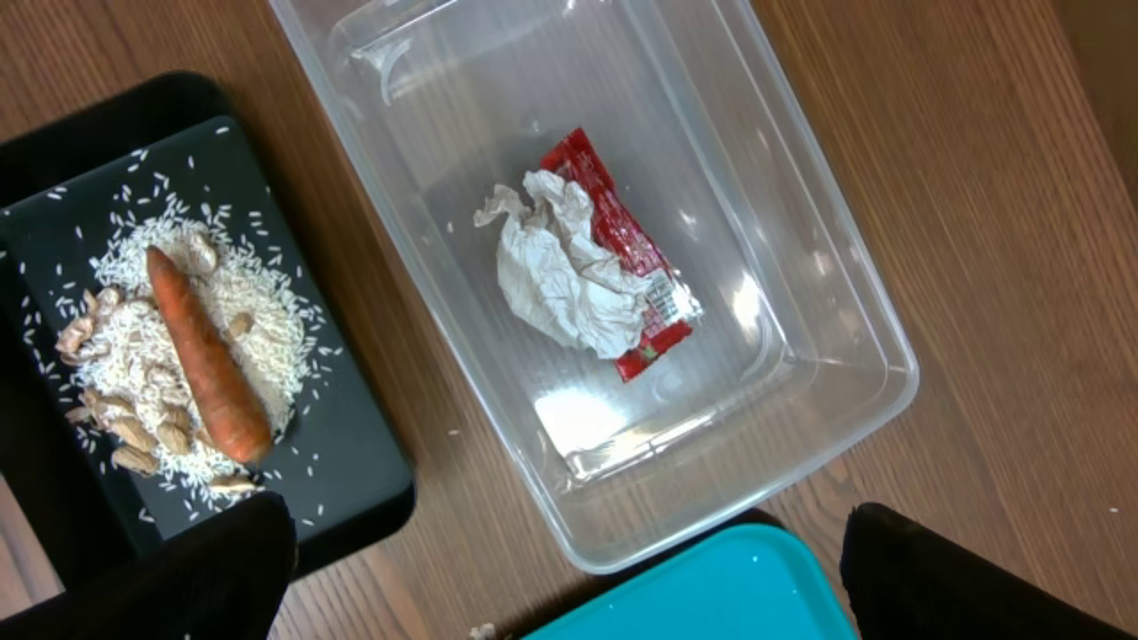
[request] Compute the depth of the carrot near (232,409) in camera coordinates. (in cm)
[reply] 31.4 cm
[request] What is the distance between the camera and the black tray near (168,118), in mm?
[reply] 320 mm
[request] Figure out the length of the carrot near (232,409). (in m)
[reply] 0.126 m
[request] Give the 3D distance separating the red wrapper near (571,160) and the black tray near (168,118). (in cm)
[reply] 22.9 cm
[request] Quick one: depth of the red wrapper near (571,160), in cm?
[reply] 30.4 cm
